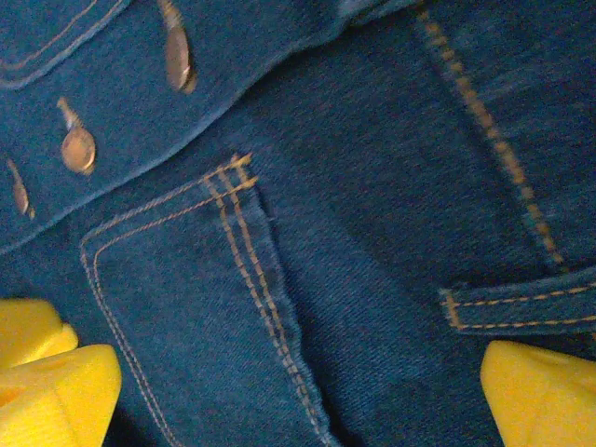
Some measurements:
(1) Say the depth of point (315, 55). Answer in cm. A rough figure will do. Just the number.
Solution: 9
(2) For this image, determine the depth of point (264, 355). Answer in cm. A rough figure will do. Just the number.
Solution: 13
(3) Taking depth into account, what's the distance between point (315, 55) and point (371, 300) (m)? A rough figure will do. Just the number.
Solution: 0.07
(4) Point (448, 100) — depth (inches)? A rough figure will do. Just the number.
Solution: 3
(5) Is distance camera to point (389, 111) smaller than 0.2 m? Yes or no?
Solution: yes
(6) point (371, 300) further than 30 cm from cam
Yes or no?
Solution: no
